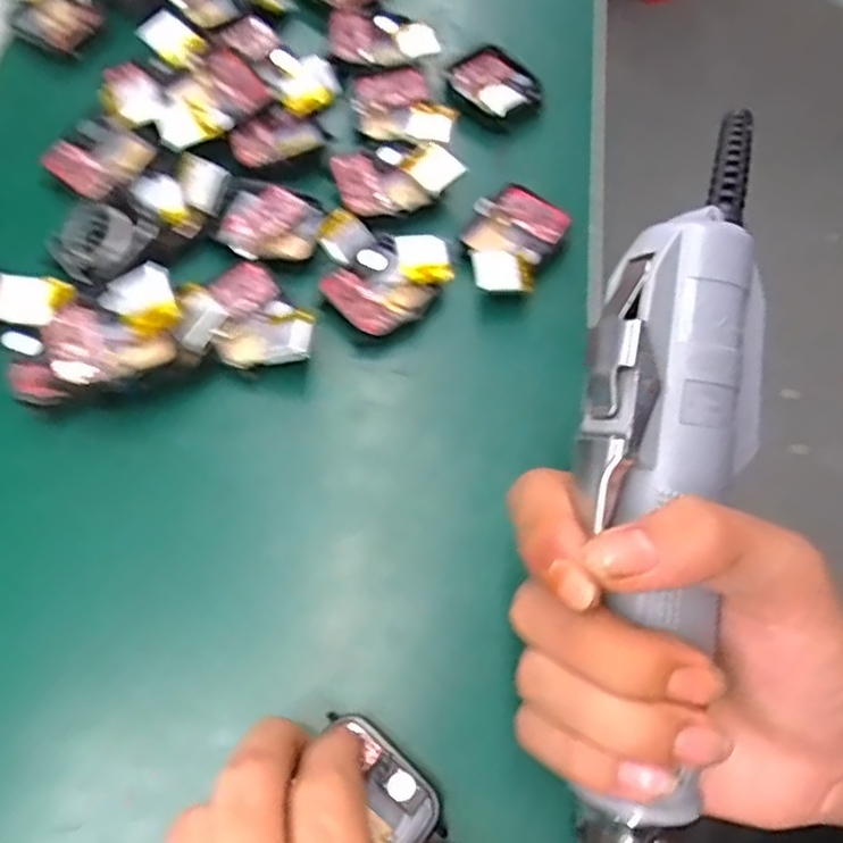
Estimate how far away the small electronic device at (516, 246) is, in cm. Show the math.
Edges: (537, 194), (480, 289)
Actual span ~ 4.7 cm
Apparent span = sqrt((537 - 480)**2 + (289 - 194)**2) = 111 px
Focal length ~ 700 px
Depth = focal length * actual span / apparent span = 700 * 4.7 / 111 = 29.6 cm
